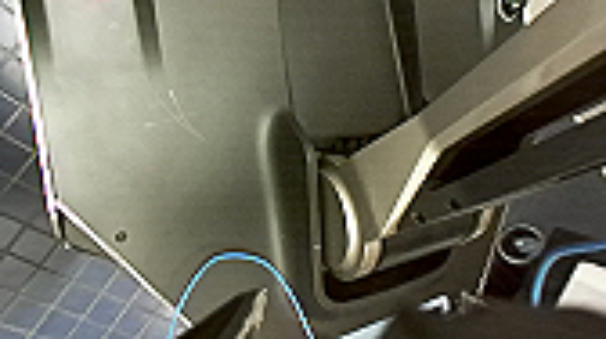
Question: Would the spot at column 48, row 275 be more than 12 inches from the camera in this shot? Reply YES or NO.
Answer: YES

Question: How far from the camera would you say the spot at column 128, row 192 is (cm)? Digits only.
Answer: 28.7

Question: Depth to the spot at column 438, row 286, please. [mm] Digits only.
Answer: 452

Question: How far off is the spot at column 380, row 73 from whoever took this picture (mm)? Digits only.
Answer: 431

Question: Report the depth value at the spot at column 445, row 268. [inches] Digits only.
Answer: 16.5

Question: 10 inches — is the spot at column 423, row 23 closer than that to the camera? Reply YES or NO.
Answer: NO

